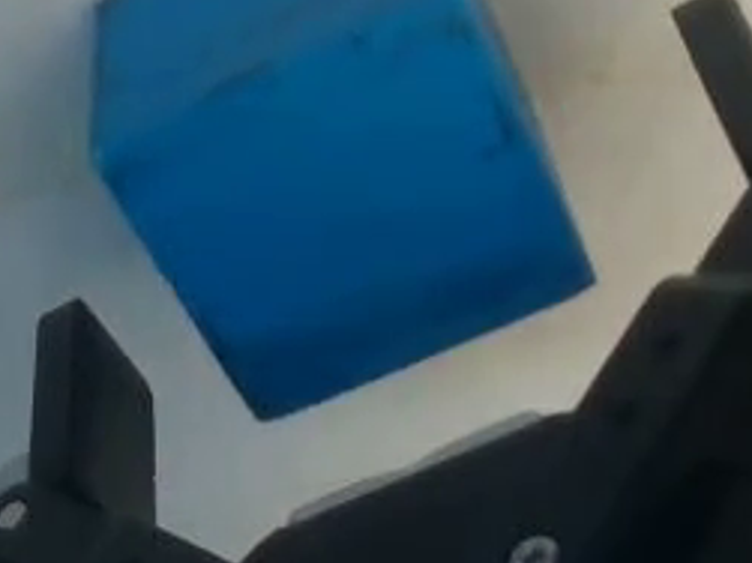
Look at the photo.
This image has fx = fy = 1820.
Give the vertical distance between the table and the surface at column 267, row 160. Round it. About 5 cm
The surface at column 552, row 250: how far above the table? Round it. About 5 cm
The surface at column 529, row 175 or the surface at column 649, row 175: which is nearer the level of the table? The surface at column 649, row 175
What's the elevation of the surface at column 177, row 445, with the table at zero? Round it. About 0 cm
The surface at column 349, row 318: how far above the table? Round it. About 5 cm
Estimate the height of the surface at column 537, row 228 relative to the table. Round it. About 5 cm
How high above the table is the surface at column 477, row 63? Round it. About 5 cm
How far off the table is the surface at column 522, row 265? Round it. About 5 cm
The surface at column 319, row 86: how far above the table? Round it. About 5 cm
